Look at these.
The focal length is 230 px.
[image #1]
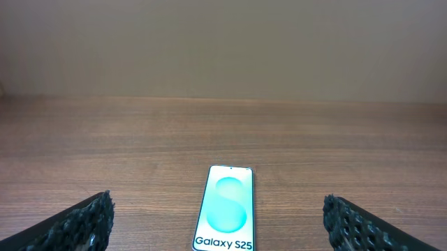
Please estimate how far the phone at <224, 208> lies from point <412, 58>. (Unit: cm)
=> 64.4 cm
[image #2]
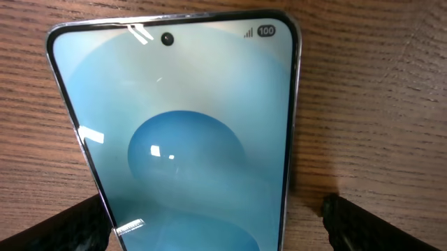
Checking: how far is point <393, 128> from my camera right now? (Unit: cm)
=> 7.8 cm
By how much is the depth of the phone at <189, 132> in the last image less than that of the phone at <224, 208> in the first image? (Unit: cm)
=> 21.4 cm
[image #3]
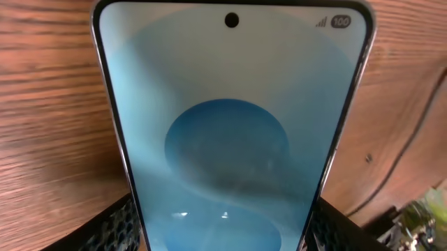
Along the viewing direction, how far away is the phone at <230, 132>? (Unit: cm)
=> 7.4 cm
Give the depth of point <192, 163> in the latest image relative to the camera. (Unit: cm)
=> 8.0 cm
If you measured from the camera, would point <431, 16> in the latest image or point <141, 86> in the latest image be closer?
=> Point <141, 86> in the latest image
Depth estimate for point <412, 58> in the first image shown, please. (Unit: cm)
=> 58.8 cm
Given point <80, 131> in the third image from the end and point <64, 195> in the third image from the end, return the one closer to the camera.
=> Point <64, 195> in the third image from the end
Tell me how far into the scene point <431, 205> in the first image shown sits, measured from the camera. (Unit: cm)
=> 31.9 cm
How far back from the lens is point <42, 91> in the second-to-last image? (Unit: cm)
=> 7.3 cm
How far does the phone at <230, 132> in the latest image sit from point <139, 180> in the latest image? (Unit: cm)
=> 3.8 cm
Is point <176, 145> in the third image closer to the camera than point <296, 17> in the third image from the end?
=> Yes
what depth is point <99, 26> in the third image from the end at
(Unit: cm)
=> 52.4 cm
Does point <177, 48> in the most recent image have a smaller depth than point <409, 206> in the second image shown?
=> Yes
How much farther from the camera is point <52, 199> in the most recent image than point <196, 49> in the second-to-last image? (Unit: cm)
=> 2.2 cm
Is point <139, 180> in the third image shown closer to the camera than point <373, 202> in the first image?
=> Yes
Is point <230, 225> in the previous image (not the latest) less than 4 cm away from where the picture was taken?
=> No
